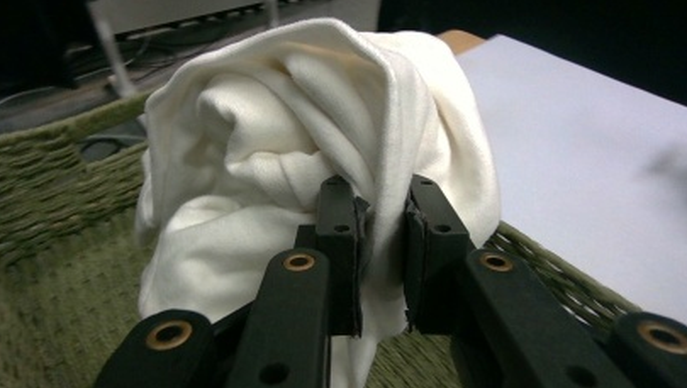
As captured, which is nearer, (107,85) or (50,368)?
(50,368)

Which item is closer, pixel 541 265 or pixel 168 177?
pixel 168 177

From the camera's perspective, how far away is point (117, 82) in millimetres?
1461

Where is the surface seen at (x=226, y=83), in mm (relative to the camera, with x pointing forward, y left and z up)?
(112, 36, 34)

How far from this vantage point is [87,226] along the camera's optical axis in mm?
329

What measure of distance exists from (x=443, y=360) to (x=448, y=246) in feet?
0.76

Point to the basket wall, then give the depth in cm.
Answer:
[50, 194], 29.8 cm

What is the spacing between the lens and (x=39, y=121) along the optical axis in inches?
54.23

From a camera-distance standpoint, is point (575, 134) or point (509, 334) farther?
point (575, 134)

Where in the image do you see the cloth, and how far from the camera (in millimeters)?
[321,134], 103 millimeters

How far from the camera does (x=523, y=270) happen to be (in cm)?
6.9

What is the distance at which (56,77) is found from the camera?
1.31 m

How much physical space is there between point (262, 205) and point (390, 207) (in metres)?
0.05

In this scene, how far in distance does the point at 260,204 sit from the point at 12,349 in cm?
23.2

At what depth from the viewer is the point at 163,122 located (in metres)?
0.13

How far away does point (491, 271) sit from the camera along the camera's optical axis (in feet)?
0.22

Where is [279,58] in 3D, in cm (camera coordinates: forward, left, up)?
(10.4, 1.8, 3.9)

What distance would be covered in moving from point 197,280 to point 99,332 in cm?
21.9

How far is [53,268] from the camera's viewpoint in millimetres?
299
